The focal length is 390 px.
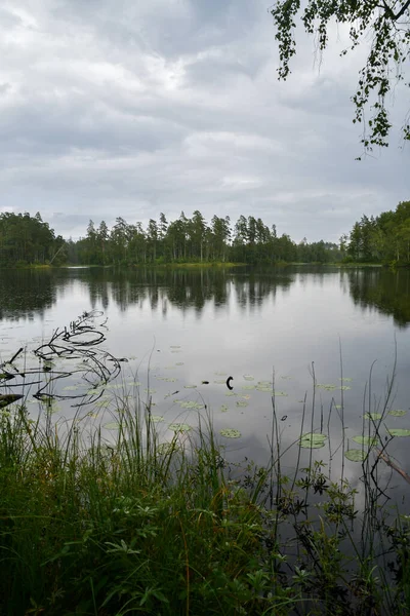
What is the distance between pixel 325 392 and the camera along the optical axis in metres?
7.83

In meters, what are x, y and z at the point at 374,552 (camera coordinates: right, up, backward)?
(1.51, -2.17, -3.46)

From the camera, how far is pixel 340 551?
349 centimetres

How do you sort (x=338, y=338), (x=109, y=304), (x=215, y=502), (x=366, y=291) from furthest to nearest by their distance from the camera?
(x=366, y=291) → (x=109, y=304) → (x=338, y=338) → (x=215, y=502)

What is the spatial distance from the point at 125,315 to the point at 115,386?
37.8 ft

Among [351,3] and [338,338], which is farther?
[338,338]

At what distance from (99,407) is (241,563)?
440 centimetres

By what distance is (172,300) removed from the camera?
1019 inches

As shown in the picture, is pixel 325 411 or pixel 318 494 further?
pixel 325 411

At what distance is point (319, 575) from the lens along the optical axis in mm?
3162

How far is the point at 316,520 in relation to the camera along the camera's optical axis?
3.87 meters

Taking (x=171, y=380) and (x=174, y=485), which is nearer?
(x=174, y=485)

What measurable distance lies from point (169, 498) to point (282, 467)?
262 cm

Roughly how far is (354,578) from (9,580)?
2547 mm

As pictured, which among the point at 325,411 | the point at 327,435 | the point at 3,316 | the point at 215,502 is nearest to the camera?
the point at 215,502

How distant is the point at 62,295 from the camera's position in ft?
97.1

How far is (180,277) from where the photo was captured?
54.0 m

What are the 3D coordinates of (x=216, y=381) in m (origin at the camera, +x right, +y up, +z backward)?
(0.26, -1.64, -8.72)

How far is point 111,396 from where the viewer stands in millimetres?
7473

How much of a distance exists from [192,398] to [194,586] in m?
5.37

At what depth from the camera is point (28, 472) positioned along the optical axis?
3.54 m

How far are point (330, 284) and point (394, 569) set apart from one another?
125 feet

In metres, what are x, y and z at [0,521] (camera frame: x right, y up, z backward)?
(-1.38, -1.43, -2.62)
